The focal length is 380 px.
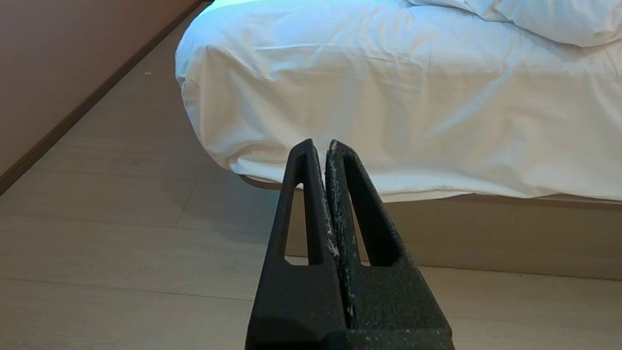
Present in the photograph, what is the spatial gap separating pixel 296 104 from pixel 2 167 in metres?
1.025

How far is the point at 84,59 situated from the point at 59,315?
1030 mm

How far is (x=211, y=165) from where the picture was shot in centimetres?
122.0

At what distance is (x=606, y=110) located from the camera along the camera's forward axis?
584 millimetres

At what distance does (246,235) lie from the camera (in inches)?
39.21

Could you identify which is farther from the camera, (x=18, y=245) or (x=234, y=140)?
(x=18, y=245)

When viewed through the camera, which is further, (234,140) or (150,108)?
(150,108)

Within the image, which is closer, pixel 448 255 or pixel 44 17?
pixel 448 255

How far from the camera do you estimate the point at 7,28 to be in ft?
3.550

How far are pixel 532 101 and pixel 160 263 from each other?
857 mm

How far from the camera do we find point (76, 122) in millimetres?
1408

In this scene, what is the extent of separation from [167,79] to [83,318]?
3.848 feet

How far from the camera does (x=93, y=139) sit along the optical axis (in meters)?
1.328

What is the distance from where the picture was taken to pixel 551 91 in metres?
0.578

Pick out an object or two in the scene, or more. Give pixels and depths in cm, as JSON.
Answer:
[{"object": "bed", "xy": [506, 237], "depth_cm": 83.7}]

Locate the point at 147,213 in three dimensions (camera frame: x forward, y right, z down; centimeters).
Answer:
(105.4, -46.3, 11.0)

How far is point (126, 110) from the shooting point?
1.481 metres

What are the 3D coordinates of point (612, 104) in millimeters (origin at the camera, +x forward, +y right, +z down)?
(579, 451, -105)
